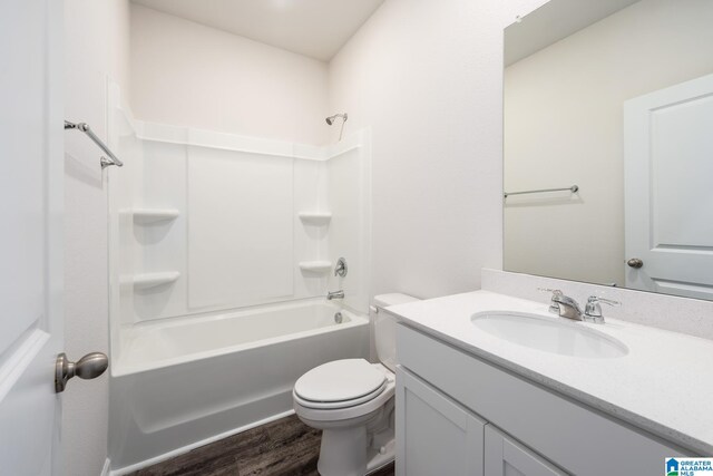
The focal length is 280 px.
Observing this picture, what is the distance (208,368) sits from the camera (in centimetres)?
155

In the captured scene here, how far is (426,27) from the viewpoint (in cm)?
162

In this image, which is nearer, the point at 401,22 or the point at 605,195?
the point at 605,195

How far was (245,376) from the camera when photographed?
5.42ft

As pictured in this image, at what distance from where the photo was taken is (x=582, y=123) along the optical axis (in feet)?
3.47

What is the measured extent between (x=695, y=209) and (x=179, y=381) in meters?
2.18

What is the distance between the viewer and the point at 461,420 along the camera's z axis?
802 millimetres

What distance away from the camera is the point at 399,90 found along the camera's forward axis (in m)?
1.83

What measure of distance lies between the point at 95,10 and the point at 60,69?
3.56 feet

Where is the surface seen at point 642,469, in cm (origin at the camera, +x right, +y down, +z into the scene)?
(50, 41, 50)

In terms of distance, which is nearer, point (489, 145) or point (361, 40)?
point (489, 145)

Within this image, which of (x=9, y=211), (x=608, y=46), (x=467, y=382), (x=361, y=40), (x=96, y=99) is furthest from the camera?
(x=361, y=40)

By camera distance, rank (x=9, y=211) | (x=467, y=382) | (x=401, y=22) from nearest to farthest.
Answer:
(x=9, y=211) → (x=467, y=382) → (x=401, y=22)

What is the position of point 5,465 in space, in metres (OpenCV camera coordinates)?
(-0.37, 0.24, 0.30)

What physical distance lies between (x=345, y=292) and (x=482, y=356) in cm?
171

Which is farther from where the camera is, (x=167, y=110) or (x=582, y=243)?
(x=167, y=110)

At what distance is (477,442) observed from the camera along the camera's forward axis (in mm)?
761

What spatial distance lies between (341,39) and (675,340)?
2.72 m

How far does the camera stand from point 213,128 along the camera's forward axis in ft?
7.45

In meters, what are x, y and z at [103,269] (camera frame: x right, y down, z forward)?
(-1.16, 0.14, 1.30)

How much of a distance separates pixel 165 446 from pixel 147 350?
0.56 metres

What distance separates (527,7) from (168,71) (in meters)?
2.31

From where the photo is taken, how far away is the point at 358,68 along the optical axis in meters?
2.27
